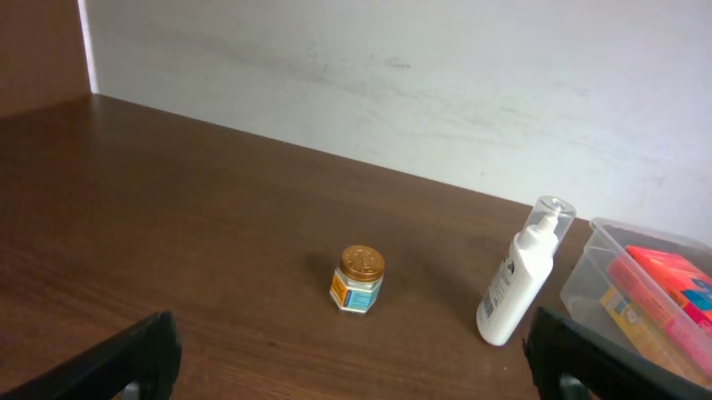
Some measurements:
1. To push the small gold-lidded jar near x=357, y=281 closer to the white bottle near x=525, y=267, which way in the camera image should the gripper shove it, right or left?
Right.
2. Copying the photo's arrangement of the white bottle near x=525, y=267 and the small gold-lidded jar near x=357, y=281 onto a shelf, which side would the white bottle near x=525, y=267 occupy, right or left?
Right.
